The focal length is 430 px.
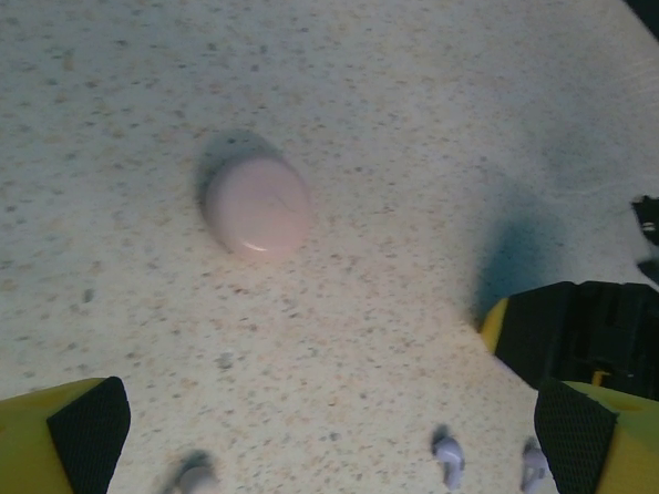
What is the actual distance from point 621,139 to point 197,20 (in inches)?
16.12

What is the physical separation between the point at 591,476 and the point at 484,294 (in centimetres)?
22.5

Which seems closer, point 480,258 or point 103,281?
point 103,281

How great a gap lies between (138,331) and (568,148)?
0.357 meters

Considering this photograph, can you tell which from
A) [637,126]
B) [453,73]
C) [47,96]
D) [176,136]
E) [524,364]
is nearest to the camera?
[47,96]

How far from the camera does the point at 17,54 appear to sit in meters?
0.160

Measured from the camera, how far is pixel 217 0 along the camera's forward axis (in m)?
0.204

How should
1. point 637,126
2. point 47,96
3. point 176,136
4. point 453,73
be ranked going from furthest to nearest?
point 637,126
point 453,73
point 176,136
point 47,96

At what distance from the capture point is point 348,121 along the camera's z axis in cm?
24.1

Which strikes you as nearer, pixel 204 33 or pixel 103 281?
pixel 103 281

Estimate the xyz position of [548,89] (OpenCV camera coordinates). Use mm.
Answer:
(181, -130, 354)

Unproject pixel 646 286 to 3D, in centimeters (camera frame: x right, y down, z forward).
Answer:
(15.1, 1.9, 20.5)

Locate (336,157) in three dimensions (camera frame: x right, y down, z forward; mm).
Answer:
(4, -49, 235)

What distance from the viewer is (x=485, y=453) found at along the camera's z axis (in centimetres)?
28.4

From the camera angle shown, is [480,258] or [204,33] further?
[480,258]

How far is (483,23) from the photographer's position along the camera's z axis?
0.313 meters

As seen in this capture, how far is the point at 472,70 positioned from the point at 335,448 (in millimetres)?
261

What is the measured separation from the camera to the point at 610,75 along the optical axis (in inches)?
16.27

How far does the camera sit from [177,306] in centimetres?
18.6

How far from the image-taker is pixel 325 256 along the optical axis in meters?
0.227

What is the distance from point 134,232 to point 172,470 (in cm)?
10.1

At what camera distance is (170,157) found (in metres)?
0.188

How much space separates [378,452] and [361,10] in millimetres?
253
